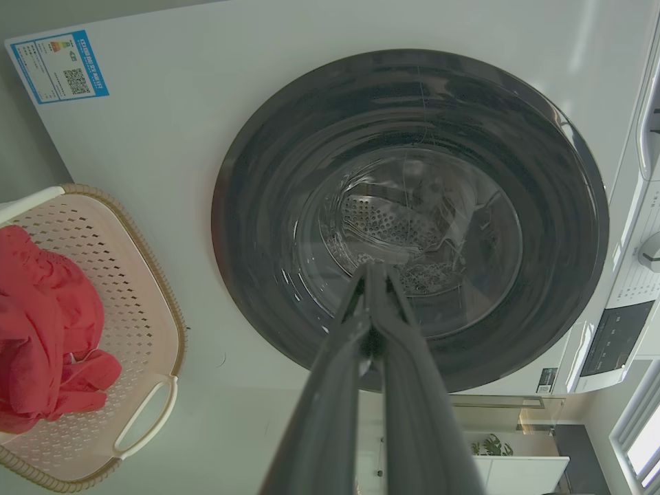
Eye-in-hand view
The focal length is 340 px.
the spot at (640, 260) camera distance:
39.1 cm
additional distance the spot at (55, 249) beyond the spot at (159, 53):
6.2 cm
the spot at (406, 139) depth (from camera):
36.9 cm
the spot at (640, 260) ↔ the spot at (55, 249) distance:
75.8 cm
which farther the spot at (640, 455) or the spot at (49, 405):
The spot at (640, 455)
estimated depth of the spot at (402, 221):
46.1 cm
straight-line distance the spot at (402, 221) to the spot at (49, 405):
45.8 cm
